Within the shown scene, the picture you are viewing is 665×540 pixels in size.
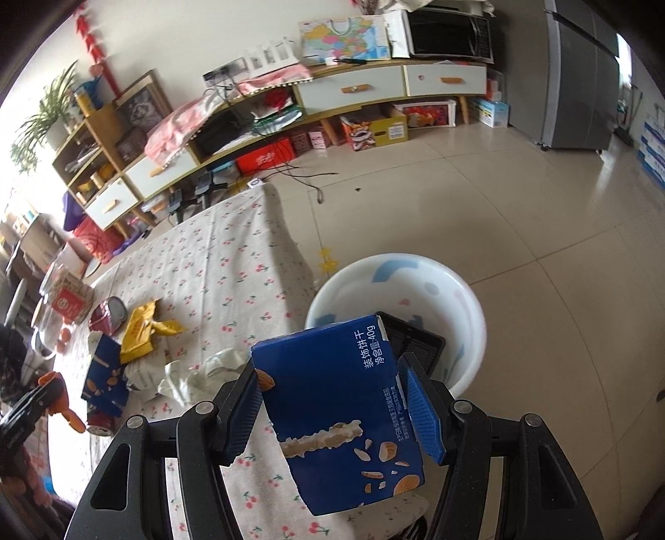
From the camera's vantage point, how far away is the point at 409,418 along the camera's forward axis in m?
0.10

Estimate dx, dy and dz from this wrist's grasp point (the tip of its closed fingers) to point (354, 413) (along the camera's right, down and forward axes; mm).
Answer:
(7, 14, -31)

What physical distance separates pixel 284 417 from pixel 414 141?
1.25 meters

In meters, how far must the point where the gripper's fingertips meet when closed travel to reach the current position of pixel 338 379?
0.03

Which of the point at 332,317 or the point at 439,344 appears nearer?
the point at 332,317

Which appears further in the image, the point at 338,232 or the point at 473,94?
the point at 473,94

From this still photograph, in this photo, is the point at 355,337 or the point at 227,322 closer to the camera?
the point at 355,337

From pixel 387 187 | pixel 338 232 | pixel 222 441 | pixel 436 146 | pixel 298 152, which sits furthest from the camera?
pixel 298 152

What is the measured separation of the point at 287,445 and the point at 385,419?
4.3 cm

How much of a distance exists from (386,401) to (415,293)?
25.5cm

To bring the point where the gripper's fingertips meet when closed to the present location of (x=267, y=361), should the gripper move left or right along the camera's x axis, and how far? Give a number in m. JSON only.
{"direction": "left", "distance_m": 0.029}

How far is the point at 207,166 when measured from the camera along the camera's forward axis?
40.80 inches

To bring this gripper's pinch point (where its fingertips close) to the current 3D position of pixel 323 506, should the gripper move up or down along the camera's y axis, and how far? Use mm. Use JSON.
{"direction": "down", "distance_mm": 61}

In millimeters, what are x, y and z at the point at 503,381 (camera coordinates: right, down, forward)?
(364, 192, 442)

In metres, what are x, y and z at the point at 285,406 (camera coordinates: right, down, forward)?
(-0.021, 0.048, 0.099)

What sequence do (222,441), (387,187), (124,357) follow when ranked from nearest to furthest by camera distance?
1. (222,441)
2. (124,357)
3. (387,187)

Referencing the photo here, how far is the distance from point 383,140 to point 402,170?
0.826ft

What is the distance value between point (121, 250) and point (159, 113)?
0.86 m

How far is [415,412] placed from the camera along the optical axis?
0.296ft

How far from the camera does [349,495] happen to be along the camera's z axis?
0.290ft

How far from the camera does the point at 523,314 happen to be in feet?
1.65

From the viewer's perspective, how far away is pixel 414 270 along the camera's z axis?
0.982 ft

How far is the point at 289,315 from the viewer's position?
0.912 feet

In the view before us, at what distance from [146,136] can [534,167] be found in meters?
1.86

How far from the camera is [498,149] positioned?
87.9 cm

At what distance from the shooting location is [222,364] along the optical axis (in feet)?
0.74

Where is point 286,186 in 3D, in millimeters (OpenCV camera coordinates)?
(-202, -447, 998)
